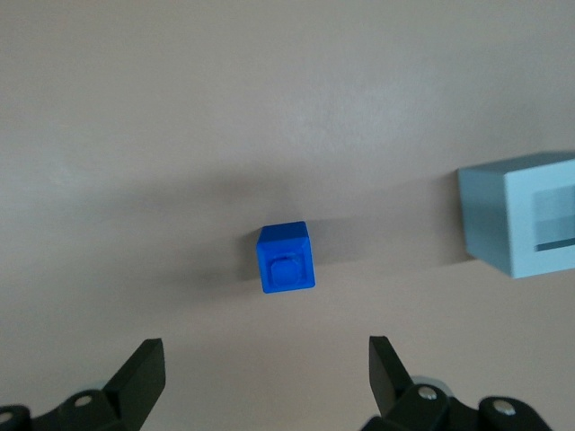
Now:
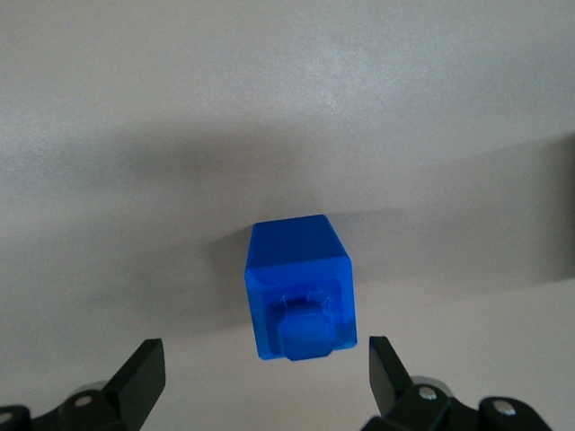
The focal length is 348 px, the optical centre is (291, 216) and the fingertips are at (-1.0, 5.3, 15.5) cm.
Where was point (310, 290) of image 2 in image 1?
[288, 253]
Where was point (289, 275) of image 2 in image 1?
[278, 245]
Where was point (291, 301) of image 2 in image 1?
[278, 258]
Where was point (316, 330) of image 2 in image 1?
[290, 272]
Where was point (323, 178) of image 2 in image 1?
[303, 199]
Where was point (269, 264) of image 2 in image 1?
[268, 240]
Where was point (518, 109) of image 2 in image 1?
[416, 159]
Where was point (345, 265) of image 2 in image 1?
[306, 241]
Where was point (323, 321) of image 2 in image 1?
[293, 266]
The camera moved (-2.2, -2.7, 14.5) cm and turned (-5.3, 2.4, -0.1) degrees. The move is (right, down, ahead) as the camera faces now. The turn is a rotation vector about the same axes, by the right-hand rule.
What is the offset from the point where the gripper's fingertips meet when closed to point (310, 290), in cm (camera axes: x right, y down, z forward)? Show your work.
In image 1: (288, 253)
Lens distortion: small
Without the rotation = (288, 253) rotated by (5.3, -2.4, 0.1) degrees = (273, 221)
Disparity in y = 221 - 290 = -69 px
Pixels from centre = 221 - 216 = 5 px
Depth = (focal length * move down - pixels from centre * move ahead) / disparity = (348 * (-2.7) - 5 * 14.5) / (-69) = (-939.6 - 72.5) / (-69) = -1012.1 / (-69) = 14.7 cm
Right of the camera = (x - centre x) * depth / focal length = (310 - 291) * 14.7 / 348 = 0.8 cm
Down from the camera = (y - centre y) * depth / focal length = (290 - 216) * 14.7 / 348 = 3.1 cm
Offset = (right, down, depth) - fingertips = (0.8, 3.1, 14.7) - (-1.0, 5.3, 15.5) = (1.8, -2.2, -0.8) cm
Between the fingers? no
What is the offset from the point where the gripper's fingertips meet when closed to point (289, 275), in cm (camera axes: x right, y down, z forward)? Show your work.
In image 1: (278, 245)
Lens distortion: small
Without the rotation = (278, 245) rotated by (5.3, -2.4, 0.1) degrees = (263, 213)
Disparity in y = 213 - 275 = -62 px
Pixels from centre = 213 - 216 = -3 px
Depth = (focal length * move down - pixels from centre * move ahead) / disparity = (348 * (-2.7) - (-3) * 14.5) / (-62) = (-939.6 - (-43.5)) / (-62) = -896.1 / (-62) = 14.5 cm
Right of the camera = (x - centre x) * depth / focal length = (289 - 291) * 14.5 / 348 = -0.1 cm
Down from the camera = (y - centre y) * depth / focal length = (275 - 216) * 14.5 / 348 = 2.5 cm
Offset = (right, down, depth) - fingertips = (-0.1, 2.5, 14.5) - (-1.0, 5.3, 15.5) = (0.9, -2.8, -1.0) cm
Between the fingers? no
